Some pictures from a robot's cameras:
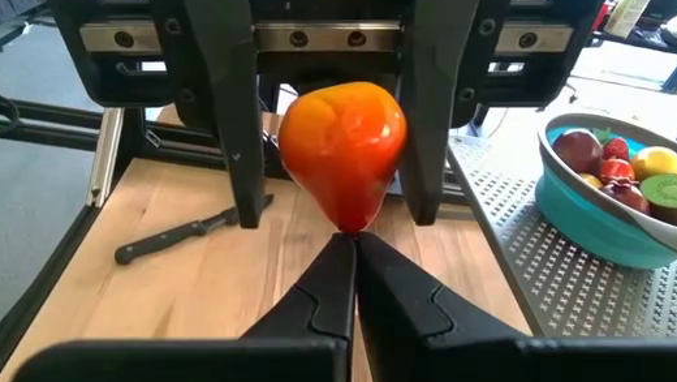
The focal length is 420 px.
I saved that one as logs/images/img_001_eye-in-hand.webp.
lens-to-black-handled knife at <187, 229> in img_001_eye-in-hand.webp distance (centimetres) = 51.2
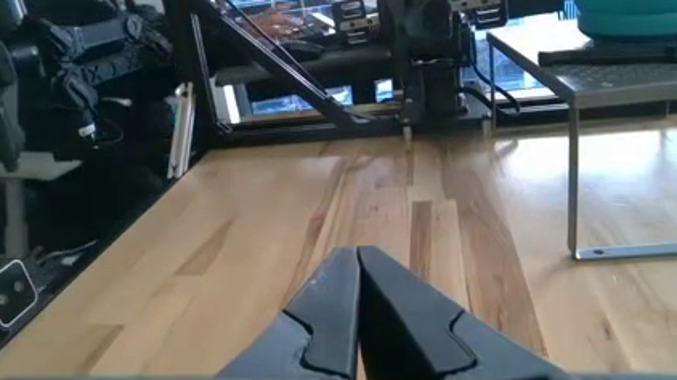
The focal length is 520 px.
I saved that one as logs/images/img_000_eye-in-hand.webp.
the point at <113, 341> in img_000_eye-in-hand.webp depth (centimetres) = 39.4
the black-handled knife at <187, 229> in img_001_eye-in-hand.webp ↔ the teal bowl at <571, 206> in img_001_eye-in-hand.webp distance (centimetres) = 41.8
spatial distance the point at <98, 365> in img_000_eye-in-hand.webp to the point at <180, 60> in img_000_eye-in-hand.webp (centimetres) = 49.8
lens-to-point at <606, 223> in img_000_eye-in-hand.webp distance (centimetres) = 46.2
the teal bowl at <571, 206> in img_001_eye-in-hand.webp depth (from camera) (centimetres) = 40.2
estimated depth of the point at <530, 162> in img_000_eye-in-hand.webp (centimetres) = 59.9
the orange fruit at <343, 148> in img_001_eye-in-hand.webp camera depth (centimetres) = 9.4
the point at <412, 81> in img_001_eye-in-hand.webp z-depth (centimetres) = 11.8
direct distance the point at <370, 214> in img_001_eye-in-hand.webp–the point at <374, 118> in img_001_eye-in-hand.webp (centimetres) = 2.5
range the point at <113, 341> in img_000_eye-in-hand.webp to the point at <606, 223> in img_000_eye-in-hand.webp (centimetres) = 42.0
